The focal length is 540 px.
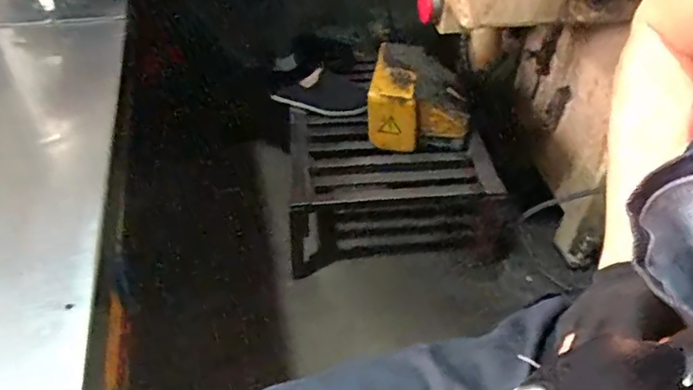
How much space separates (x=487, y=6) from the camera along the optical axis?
832mm

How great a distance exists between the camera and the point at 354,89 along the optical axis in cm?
151.6

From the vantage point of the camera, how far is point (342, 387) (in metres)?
0.385

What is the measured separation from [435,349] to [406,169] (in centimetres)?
79.6

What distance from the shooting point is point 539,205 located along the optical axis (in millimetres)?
1376

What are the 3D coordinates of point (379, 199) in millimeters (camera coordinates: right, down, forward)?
(72, 11, 1185)

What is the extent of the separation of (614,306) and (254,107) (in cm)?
113.3

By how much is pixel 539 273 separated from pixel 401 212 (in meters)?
0.369

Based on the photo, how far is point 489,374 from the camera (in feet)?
1.308

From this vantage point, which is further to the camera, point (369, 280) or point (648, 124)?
point (369, 280)

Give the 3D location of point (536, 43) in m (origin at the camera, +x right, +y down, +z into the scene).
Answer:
(0.441, -0.351, 1.260)

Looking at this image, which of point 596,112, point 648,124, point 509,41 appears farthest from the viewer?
point 509,41

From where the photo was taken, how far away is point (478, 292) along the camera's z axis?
4.423 ft

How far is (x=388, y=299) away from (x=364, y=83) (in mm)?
591

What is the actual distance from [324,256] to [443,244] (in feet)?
1.022

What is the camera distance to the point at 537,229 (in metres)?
1.361

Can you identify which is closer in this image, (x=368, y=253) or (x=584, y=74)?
(x=584, y=74)

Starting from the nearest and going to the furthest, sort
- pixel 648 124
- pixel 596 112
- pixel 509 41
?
pixel 648 124, pixel 596 112, pixel 509 41

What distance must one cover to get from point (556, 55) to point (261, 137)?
2.334 feet

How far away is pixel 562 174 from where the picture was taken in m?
1.286

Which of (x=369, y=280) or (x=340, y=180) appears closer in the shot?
(x=340, y=180)

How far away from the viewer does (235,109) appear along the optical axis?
1.276m

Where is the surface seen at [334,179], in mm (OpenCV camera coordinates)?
(-25, -34, 1172)
